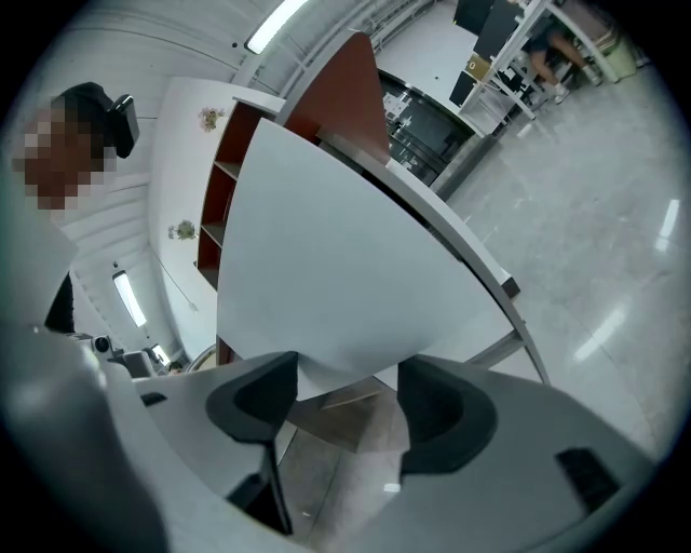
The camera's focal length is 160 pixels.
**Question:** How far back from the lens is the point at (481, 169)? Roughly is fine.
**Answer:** Maybe 1.6 m.

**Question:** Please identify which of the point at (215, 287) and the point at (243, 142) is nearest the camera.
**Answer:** The point at (243, 142) sits closer.

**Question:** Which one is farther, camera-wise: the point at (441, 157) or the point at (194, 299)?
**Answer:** I think the point at (441, 157).

